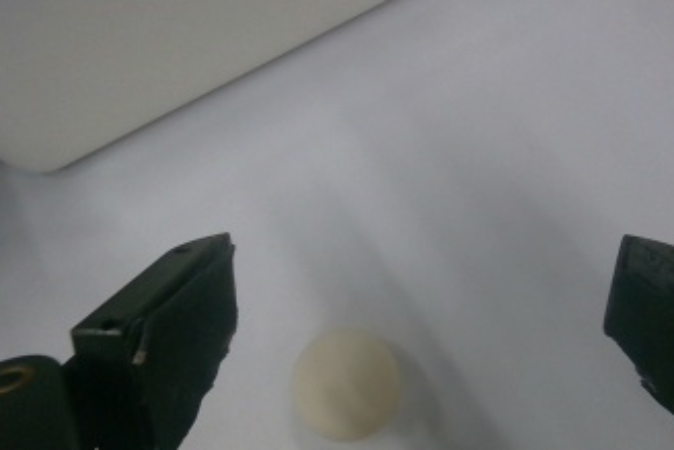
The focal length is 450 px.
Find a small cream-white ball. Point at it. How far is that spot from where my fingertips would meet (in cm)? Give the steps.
Where the fingertips would meet: pixel (410, 259), depth: about 11.2 cm
Small cream-white ball: pixel (346, 383), depth: about 15.0 cm
Forward = object depth - fingertip depth = 15.0 - 11.2 = 3.8 cm
Right of the fingertips: about -1.9 cm
Down from the fingertips: about 4.4 cm
Straight-line distance = sqrt(forward^2 + right^2 + down^2) = sqrt(3.8^2 + (-1.9)^2 + 4.4^2) = 6.1 cm
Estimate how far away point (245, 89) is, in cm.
24.0
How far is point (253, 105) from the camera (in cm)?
23.6
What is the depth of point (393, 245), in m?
0.207
